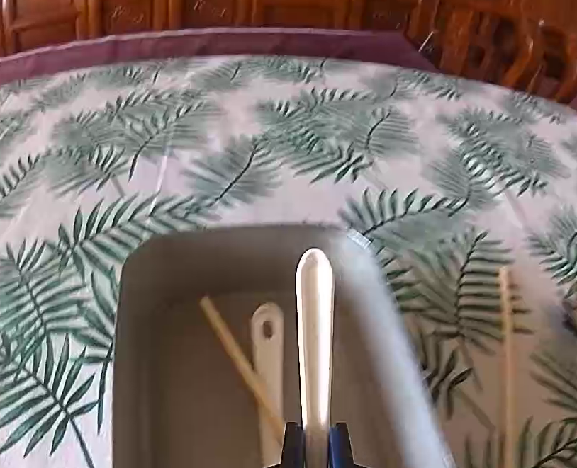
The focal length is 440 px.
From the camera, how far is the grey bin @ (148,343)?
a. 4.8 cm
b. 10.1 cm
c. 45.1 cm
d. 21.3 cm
d
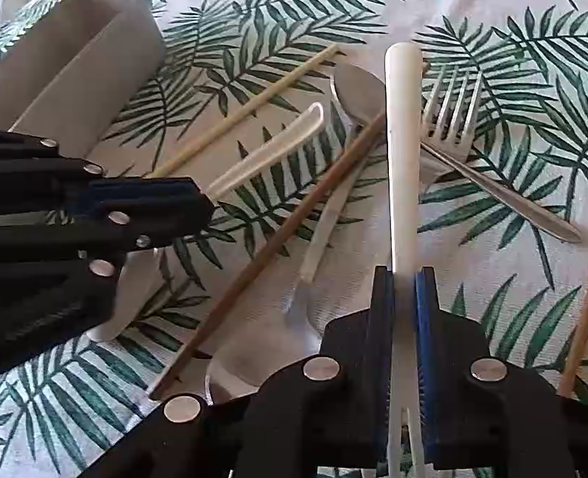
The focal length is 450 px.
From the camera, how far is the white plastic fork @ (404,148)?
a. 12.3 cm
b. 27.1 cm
a
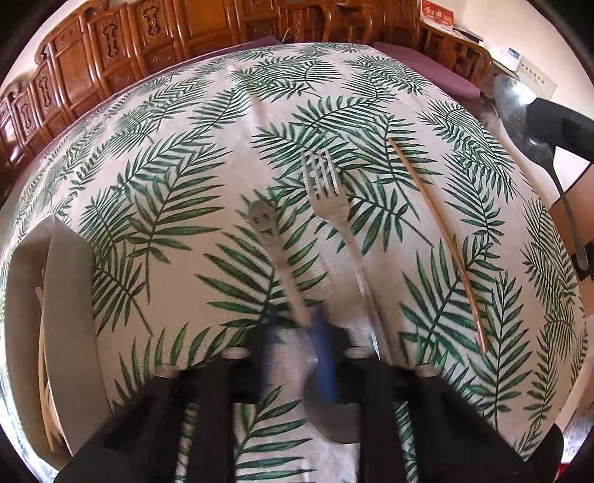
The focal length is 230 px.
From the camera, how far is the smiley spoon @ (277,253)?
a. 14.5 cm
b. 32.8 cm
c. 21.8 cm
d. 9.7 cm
a
